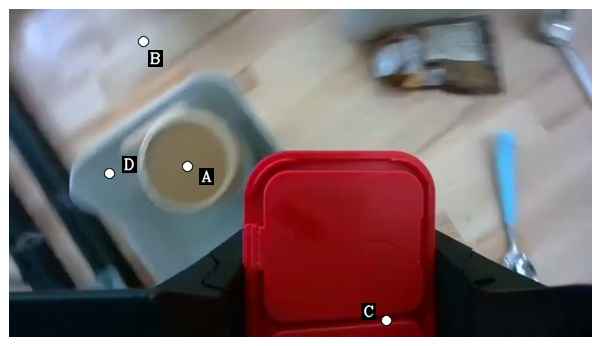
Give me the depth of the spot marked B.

~29.2 cm

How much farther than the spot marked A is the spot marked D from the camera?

~6.3 cm

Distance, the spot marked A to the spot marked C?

~14.2 cm

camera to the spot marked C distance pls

~6.9 cm

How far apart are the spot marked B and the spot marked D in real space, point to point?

~14.4 cm

